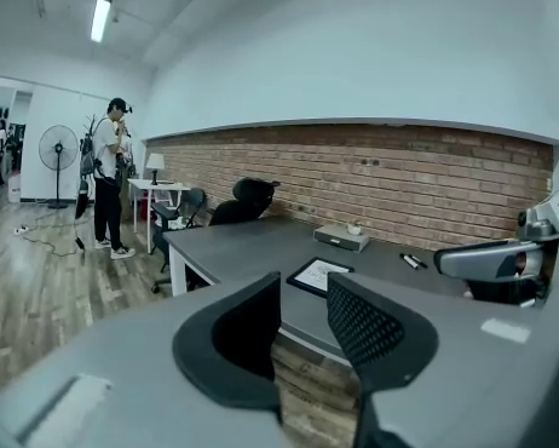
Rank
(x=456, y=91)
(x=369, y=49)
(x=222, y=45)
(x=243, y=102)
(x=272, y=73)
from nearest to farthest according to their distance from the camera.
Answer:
(x=456, y=91) < (x=369, y=49) < (x=272, y=73) < (x=243, y=102) < (x=222, y=45)

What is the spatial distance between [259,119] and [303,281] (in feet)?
3.818

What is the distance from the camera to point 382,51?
60.9 cm

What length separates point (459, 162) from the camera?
2.060ft

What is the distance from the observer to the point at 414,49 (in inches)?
19.97

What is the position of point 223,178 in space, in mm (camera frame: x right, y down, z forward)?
(-550, -424, 1708)

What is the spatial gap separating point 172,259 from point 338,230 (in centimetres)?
77.5

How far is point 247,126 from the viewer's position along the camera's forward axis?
1362 millimetres

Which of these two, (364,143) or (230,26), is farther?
(230,26)

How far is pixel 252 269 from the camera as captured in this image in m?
0.575

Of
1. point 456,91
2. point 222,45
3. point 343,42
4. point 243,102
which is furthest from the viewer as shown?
point 222,45

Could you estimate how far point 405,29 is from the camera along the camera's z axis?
489mm

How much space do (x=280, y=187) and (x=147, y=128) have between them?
11.345 feet

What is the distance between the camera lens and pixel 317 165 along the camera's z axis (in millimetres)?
1111

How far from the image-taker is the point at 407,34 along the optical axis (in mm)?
496

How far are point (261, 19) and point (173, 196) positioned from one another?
211.6 centimetres

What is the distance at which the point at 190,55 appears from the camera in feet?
6.061

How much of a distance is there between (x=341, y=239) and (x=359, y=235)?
0.124 m

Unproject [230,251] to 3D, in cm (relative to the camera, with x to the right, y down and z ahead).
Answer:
(-17.9, 10.2, 67.8)

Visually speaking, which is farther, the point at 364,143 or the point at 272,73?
the point at 272,73

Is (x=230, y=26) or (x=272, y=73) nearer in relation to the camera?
(x=272, y=73)

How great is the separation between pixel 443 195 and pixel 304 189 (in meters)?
0.834

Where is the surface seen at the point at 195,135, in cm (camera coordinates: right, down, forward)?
(-105.6, -103.8, 198.4)
